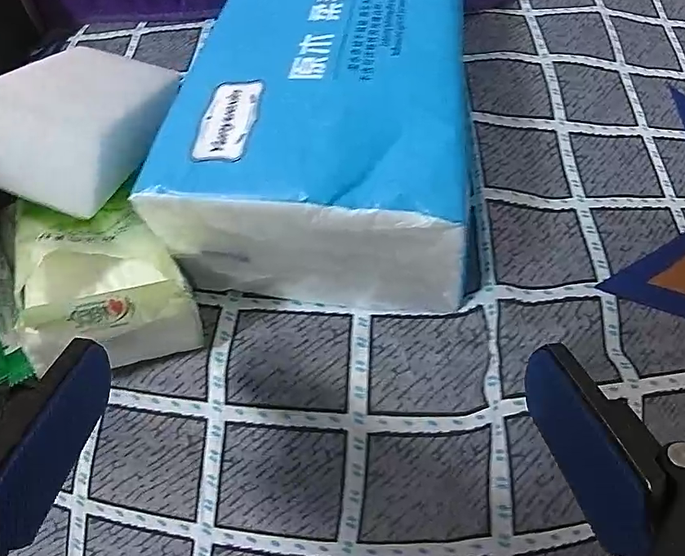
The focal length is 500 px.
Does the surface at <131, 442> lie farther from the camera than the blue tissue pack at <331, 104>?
yes
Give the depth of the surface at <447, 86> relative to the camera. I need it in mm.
~126 millimetres
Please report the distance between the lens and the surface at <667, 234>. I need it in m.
~0.159 metres
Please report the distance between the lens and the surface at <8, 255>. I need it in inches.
~5.8 inches
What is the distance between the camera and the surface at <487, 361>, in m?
~0.146 metres
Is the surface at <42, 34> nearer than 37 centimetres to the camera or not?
yes
